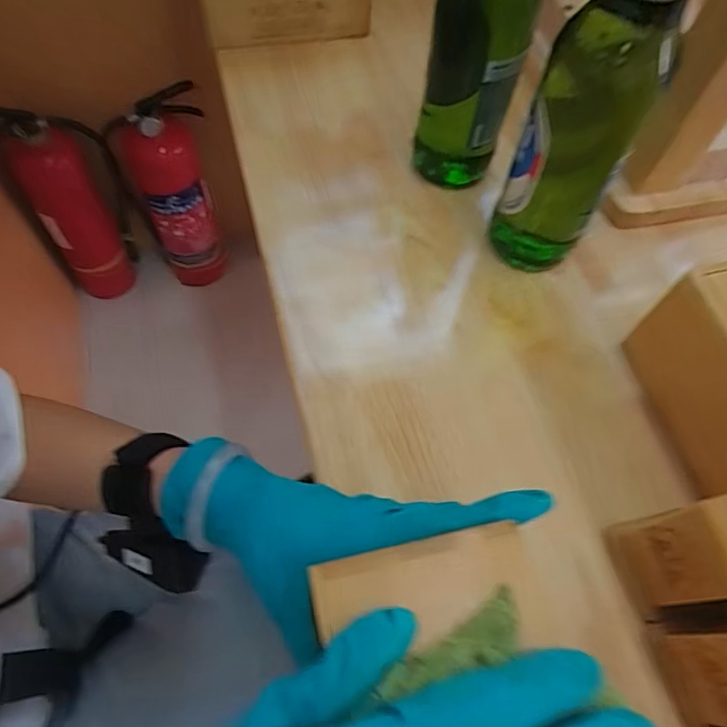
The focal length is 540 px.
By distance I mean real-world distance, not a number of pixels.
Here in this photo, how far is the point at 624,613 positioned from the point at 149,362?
1.259 meters

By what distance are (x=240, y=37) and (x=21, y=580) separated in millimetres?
524

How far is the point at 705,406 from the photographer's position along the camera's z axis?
0.319 meters

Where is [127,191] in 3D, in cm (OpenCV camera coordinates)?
(-45.4, -33.1, 103.1)

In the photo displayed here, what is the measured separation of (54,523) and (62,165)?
734mm

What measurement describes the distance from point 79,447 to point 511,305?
1.041ft

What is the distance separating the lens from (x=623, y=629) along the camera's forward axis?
1.007 ft

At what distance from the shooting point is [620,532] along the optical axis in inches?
12.91

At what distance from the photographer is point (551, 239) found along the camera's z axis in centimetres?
40.5

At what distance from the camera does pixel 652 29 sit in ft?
0.918

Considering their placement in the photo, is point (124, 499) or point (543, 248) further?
point (543, 248)

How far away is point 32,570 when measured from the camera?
0.416 m

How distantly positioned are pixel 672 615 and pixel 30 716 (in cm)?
41.9

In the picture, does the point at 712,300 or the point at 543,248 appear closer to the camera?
the point at 712,300

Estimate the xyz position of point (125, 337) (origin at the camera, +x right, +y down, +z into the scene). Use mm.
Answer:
(-597, -66, 1329)

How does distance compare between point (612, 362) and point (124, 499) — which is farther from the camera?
point (612, 362)

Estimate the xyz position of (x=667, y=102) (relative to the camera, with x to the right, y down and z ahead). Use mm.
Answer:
(203, -174, 376)

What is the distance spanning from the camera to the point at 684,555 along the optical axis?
0.278m

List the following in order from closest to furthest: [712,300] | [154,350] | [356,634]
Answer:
[356,634]
[712,300]
[154,350]

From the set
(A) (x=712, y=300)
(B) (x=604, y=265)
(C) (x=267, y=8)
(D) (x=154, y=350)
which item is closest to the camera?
(A) (x=712, y=300)

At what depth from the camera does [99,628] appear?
1.399 ft

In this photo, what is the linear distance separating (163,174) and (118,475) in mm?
810

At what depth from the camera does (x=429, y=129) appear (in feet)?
1.511
